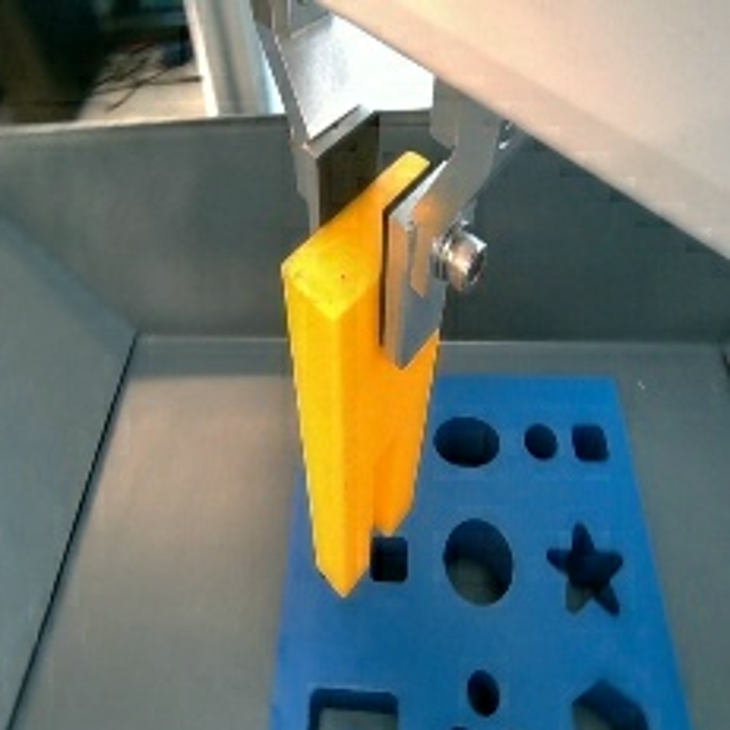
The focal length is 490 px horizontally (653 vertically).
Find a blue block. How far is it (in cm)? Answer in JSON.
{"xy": [510, 646], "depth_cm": 28.5}
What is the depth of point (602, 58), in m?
0.06
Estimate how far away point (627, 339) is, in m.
0.43
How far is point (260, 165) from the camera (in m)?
0.38
